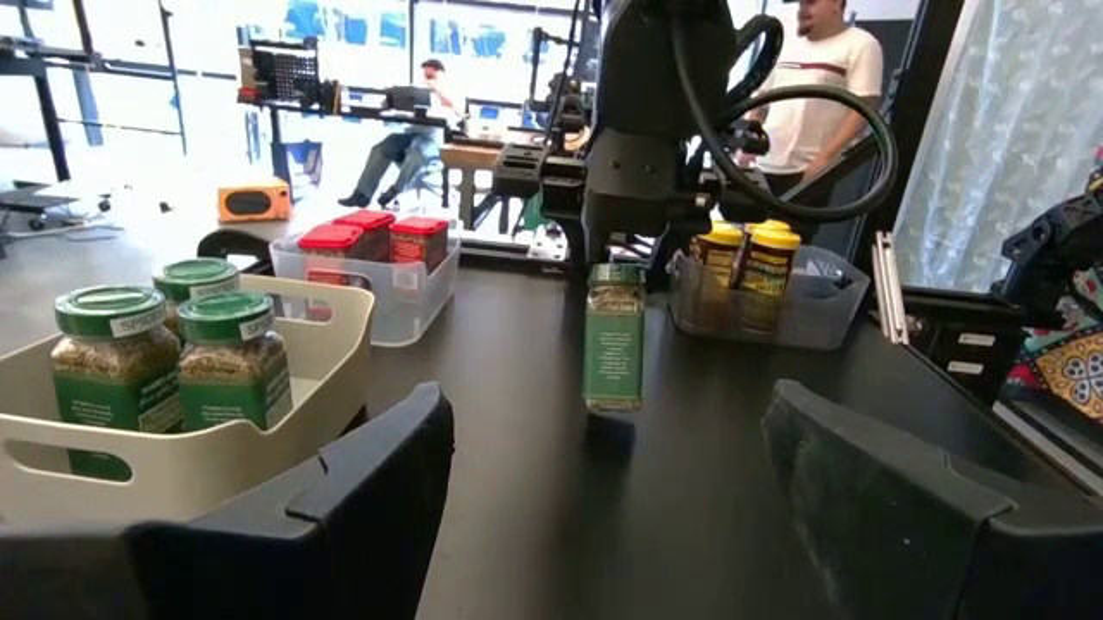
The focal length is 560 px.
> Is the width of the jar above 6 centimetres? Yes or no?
No.
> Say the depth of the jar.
About 38.6 centimetres.
